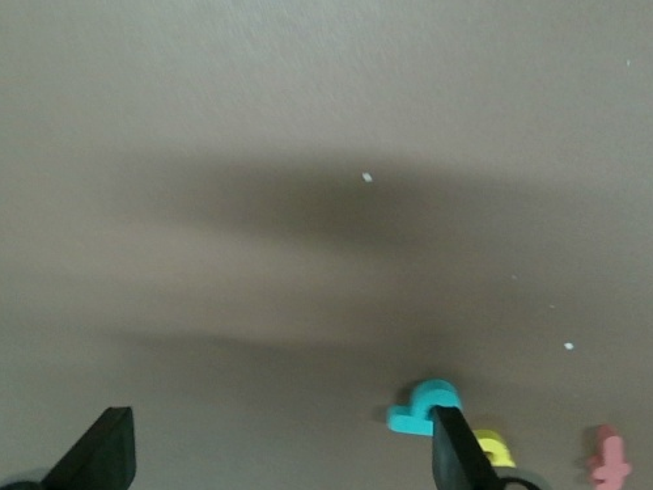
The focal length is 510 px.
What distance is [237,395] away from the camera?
9.49 inches

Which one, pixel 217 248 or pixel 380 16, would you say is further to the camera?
pixel 217 248

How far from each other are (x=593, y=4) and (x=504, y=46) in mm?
37

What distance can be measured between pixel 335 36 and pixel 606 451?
0.229 m

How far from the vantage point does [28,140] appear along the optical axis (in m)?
0.205

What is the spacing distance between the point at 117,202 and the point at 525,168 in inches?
6.80

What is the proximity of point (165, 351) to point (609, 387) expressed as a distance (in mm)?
208

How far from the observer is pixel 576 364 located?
23.9cm

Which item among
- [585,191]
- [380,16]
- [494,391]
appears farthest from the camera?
[494,391]

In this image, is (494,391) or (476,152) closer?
(476,152)

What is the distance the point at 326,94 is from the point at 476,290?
0.353 feet

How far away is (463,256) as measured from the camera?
0.730 feet

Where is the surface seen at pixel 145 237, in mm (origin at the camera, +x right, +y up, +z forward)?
(-78, 3, 218)

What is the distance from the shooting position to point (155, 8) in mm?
191

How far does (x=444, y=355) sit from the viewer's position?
0.237 metres

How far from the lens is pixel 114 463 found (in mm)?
136

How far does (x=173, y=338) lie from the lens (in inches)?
9.14

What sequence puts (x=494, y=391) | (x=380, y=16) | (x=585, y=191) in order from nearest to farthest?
(x=380, y=16), (x=585, y=191), (x=494, y=391)

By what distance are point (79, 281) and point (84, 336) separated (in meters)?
0.027

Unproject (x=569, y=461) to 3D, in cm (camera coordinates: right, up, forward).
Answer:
(12.0, -10.7, 25.5)

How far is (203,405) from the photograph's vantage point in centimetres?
24.2

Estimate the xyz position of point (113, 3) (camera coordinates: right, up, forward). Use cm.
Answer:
(-8.3, 9.4, 19.0)

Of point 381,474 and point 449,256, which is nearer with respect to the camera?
point 449,256
